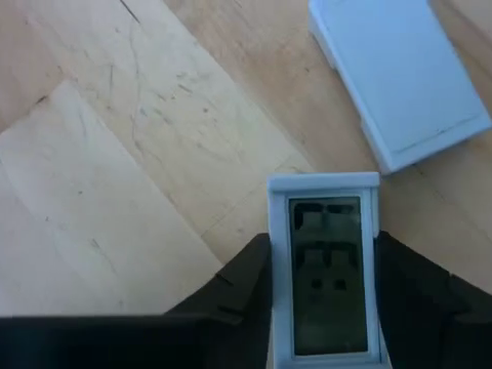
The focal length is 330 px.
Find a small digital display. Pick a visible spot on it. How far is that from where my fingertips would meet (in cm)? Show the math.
Where the fingertips would meet: at (324, 245), depth ≈ 11.0 cm
Small digital display: at (326, 218), depth ≈ 9.8 cm
Ahead = object depth - fingertip depth = 9.8 - 11.0 = -1.2 cm
Right of the fingertips ≈ -0.1 cm
Down from the fingertips ≈ -1.0 cm
Total distance = √(ahead² + right² + down²) = √((-1.2)² + (-0.1)² + (-1.0)²) = 1.6 cm
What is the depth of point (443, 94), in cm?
9.2
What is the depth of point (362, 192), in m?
0.10
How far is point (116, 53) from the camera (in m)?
0.11
